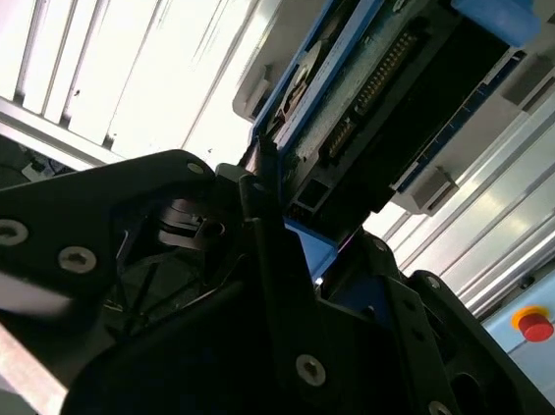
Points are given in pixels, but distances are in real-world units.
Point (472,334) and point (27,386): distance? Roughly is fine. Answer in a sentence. Taking depth into account, point (472,334) and point (27,386) are 10 centimeters apart.
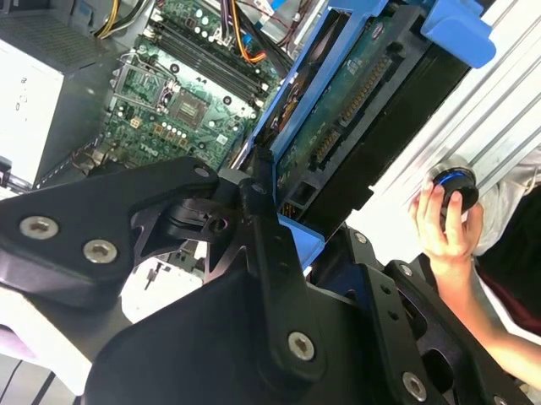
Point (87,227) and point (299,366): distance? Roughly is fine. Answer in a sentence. Taking depth into account, point (87,227) and point (299,366) are 5 centimeters apart.
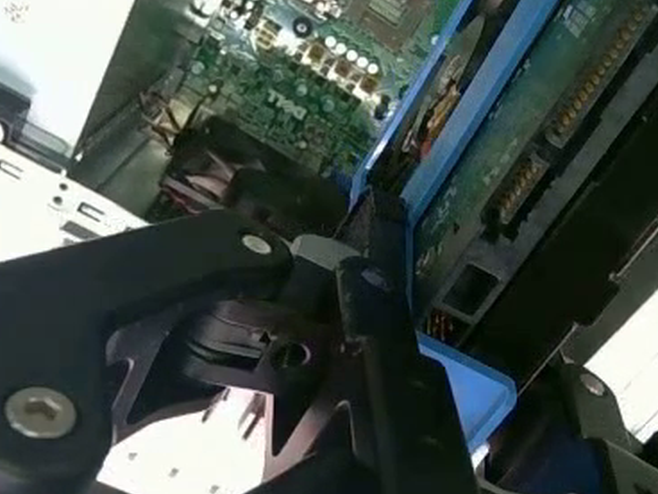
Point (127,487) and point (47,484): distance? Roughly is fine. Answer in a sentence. Taking depth into account, point (127,487) and point (47,484) are 65 centimeters apart.
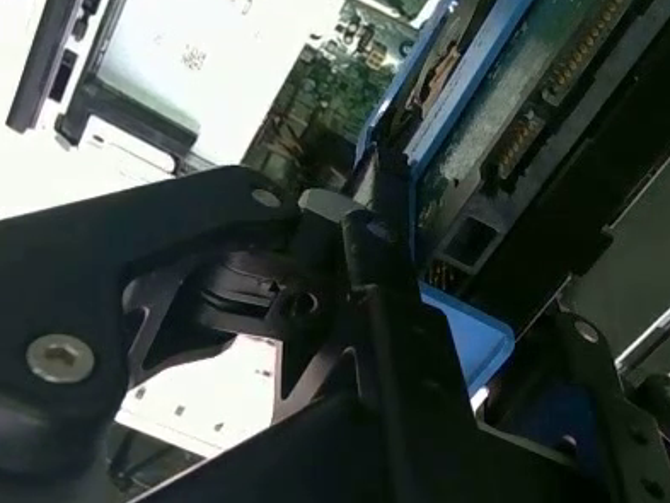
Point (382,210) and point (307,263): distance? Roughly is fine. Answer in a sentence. Taking depth into account, point (382,210) and point (307,263) are 2 centimeters apart.
